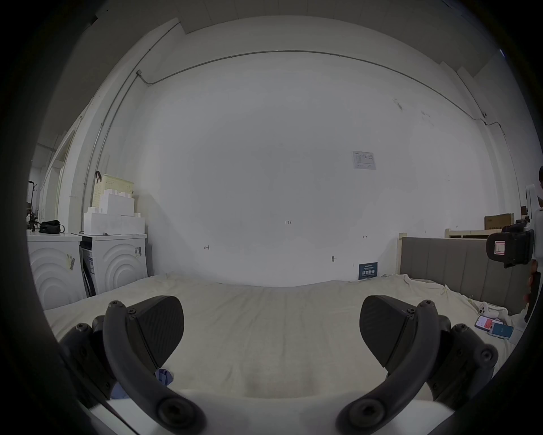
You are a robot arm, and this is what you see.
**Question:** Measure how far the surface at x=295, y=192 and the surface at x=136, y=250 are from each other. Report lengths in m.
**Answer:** 1.398 metres

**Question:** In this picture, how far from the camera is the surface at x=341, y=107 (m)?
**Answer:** 1.206 metres

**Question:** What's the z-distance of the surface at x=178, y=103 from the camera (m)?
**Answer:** 1.350 metres

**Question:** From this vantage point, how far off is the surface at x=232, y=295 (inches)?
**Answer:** 34.8 inches

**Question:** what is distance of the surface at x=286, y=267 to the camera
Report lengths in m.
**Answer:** 1.147 metres

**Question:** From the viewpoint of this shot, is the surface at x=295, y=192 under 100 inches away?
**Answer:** Yes

